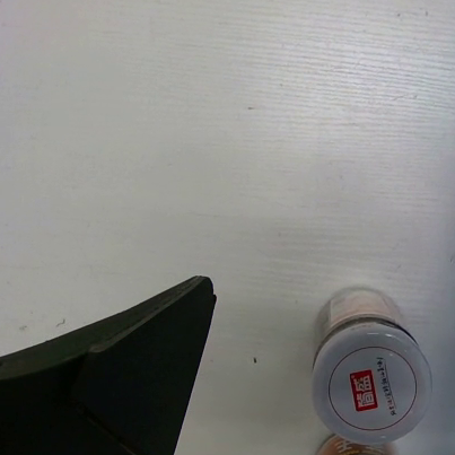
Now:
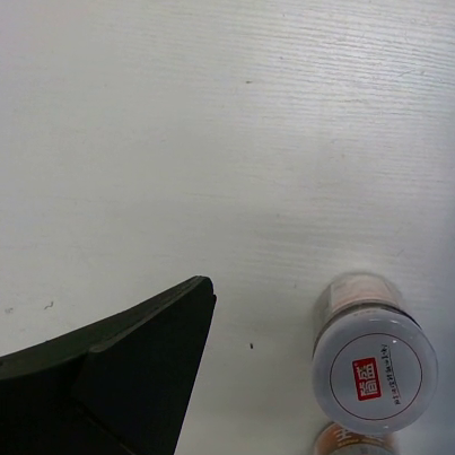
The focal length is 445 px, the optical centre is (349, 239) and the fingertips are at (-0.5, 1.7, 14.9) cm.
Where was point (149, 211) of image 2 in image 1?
[156, 231]
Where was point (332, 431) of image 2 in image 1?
[333, 443]
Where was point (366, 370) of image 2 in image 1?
[363, 382]
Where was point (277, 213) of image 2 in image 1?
[278, 232]
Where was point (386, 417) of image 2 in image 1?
[383, 427]
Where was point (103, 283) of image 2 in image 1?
[112, 301]
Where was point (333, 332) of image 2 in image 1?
[332, 346]
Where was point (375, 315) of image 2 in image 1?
[371, 329]
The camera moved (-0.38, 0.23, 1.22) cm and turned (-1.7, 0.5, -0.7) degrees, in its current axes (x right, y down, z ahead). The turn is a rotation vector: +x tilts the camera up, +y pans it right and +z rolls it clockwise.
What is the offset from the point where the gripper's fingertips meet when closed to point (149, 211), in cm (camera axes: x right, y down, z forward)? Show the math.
Same point in image 1: (156, 231)
Lens distortion: small
With the camera's turn undone = (156, 231) rotated by (1.7, -0.5, 0.7) degrees = (151, 215)
Disparity in y = 215 - 211 = 4 px, too small to triangulate
Depth ≈ 28.6 cm
Right of the camera = (x - centre x) · depth / focal length = (149 - 349) · 28.6 / 445 = -12.9 cm
Down from the camera = (y - centre y) · depth / focal length = (211 - 239) · 28.6 / 445 = -1.8 cm
From the fingertips = (right, down, depth) - fingertips = (-12.9, -1.8, 28.6) - (-0.5, 1.7, 14.9) = (-12.4, -3.5, 13.7) cm
Between the fingers? no
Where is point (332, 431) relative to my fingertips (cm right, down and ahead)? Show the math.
Same point in image 1: (333, 443)
Lens distortion: small
With the camera's turn undone = (333, 443) rotated by (1.7, -0.5, 0.7) degrees = (327, 427)
Disparity in x = 327 - 332 = -5 px, too small to triangulate
Depth ≈ 29.9 cm
Right of the camera = (x - centre x) · depth / focal length = (332 - 349) · 29.9 / 445 = -1.1 cm
Down from the camera = (y - centre y) · depth / focal length = (431 - 239) · 29.9 / 445 = 12.9 cm
From the fingertips = (right, down, depth) - fingertips = (-1.1, 12.9, 29.9) - (-0.5, 1.7, 14.9) = (-0.6, 11.2, 15.0) cm
Between the fingers? no
